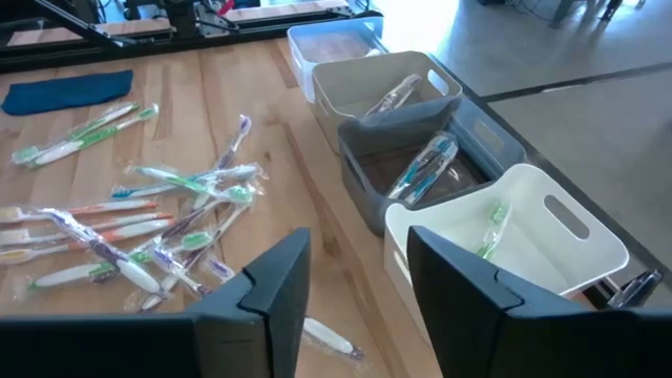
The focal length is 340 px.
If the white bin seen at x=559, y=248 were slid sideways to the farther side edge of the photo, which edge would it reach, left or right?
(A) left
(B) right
(A) left
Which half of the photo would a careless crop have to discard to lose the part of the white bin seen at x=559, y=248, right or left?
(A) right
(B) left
(A) right
